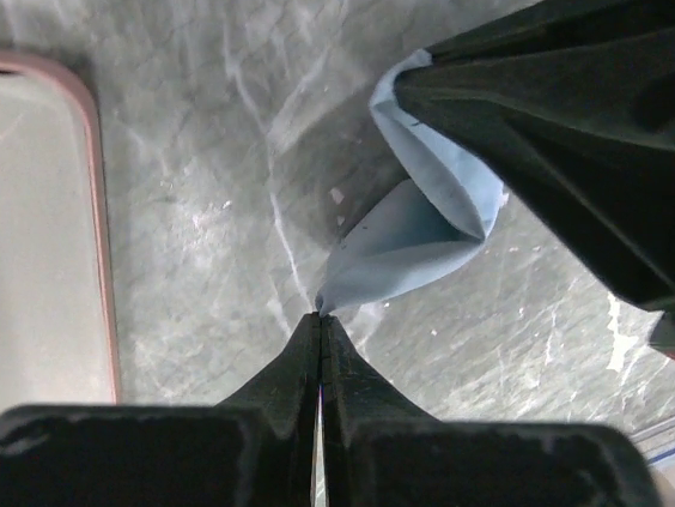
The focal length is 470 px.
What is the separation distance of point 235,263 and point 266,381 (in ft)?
0.316

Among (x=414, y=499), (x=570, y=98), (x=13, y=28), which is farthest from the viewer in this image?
(x=13, y=28)

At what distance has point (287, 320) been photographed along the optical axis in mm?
205

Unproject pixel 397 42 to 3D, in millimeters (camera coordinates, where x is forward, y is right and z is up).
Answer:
(146, 19, 65)

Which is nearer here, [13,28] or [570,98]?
[570,98]

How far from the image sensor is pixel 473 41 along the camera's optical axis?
0.338 feet

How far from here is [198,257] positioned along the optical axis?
6.86 inches

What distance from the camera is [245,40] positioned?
135 millimetres

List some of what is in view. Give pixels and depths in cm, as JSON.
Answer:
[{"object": "blue cloth", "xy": [411, 257], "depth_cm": 15.1}, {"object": "pink-edged tray", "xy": [103, 276], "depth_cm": 16.9}]

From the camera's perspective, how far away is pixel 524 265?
8.68 inches

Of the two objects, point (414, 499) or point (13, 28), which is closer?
point (414, 499)

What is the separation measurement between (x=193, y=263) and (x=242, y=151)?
48 millimetres

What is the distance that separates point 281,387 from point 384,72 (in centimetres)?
10.7

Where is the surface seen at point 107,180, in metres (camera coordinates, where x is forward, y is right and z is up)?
(0.149, -0.074, 0.023)

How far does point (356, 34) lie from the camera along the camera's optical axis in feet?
0.464

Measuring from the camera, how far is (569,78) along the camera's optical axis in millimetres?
75

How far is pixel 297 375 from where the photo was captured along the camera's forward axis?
93mm

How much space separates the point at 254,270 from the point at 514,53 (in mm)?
122
